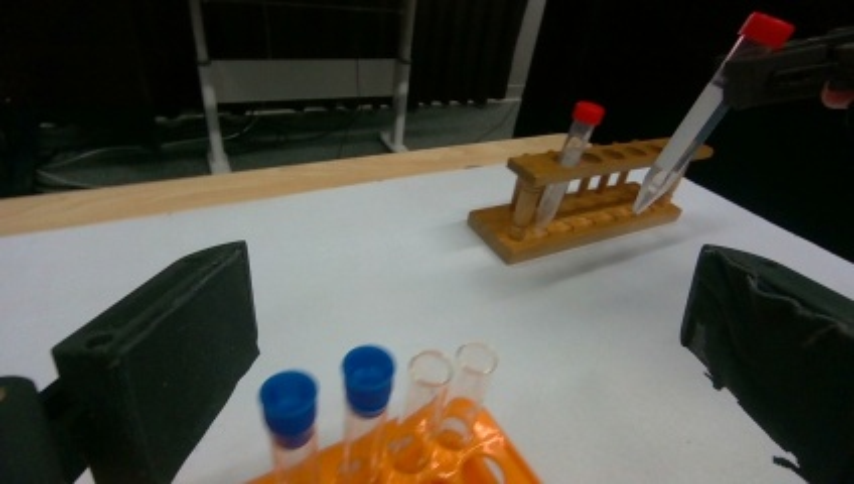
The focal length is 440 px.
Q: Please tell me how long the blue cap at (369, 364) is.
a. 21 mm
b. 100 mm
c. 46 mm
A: a
